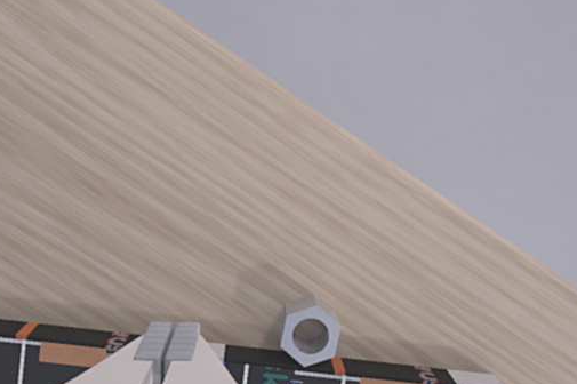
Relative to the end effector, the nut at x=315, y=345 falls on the right.
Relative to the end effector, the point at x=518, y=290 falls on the right.
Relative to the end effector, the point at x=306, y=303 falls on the right.
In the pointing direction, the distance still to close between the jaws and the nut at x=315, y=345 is 50 mm.
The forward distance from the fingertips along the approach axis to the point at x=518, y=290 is 54 mm.
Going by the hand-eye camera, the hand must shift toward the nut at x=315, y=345 down.
